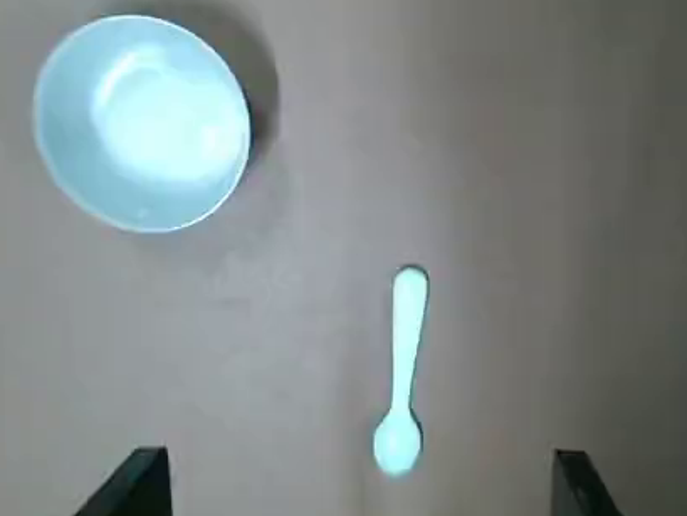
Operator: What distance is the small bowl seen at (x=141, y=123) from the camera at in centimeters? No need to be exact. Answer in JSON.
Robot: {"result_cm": 41}
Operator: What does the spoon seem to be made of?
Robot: Plastic, or something similar
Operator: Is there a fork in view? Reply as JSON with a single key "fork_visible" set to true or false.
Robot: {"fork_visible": false}
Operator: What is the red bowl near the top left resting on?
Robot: The bowl is pale blue, not red, and it rests on a plain greyish surface.
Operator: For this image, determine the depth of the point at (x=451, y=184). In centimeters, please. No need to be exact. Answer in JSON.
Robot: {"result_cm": 41}
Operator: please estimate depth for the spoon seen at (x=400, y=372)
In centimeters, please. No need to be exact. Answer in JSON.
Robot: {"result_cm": 45}
